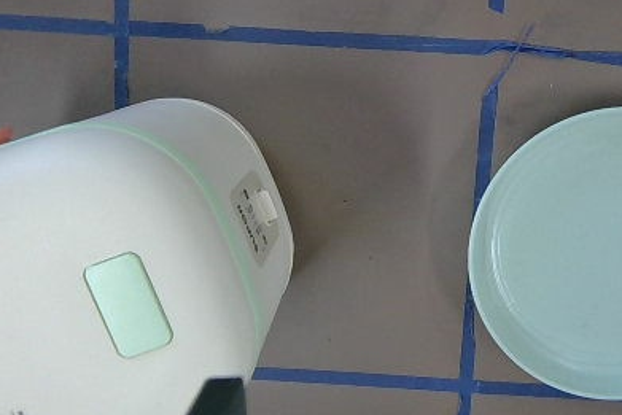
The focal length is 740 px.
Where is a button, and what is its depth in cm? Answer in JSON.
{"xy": [129, 306], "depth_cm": 32.1}
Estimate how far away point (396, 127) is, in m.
0.495
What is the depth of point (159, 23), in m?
0.486
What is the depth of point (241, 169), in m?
0.417
